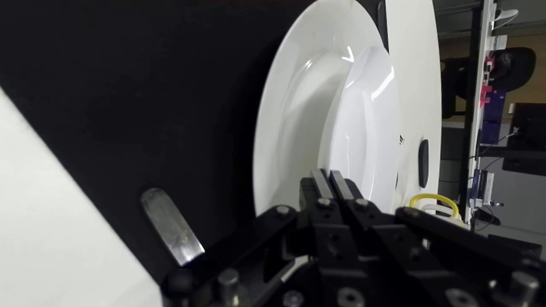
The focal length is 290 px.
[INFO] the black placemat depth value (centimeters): 13
